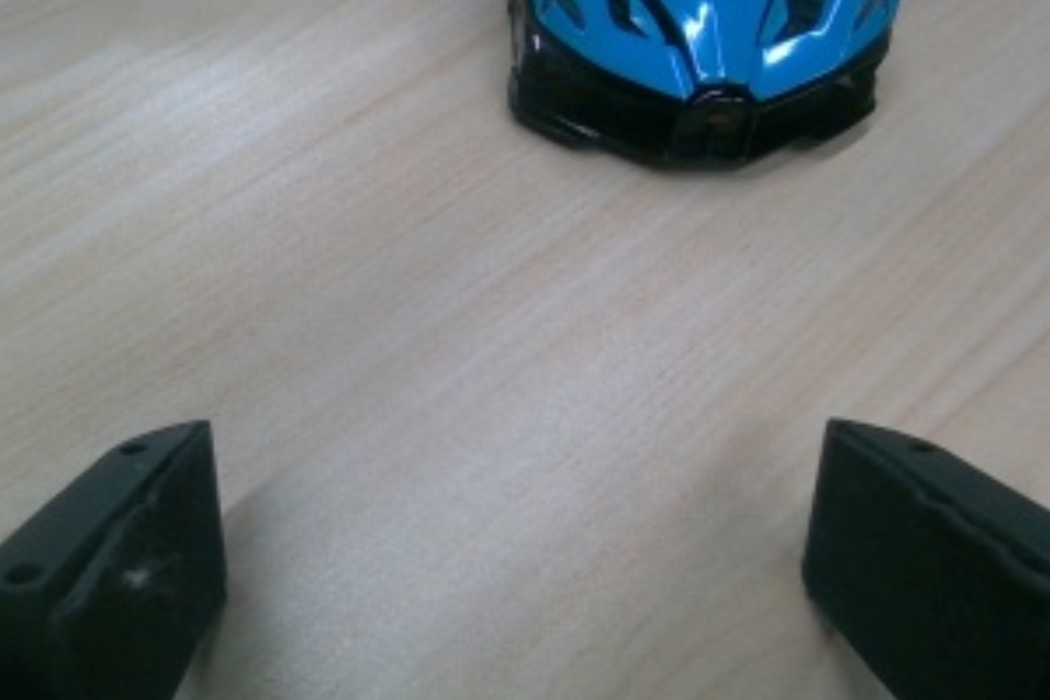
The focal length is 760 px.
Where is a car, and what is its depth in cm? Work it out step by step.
Pixel: (670, 78)
Endpoints: (509, 80), (873, 80)
Apparent span = 873 - 509 = 364 px
True span ≈ 6.3 cm
Distance from the camera = focal length * true span / apparent span = 760 * 6.3 / 364 = 13.2 cm
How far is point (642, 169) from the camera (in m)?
0.14
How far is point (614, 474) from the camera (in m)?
0.11
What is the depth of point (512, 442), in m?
0.11
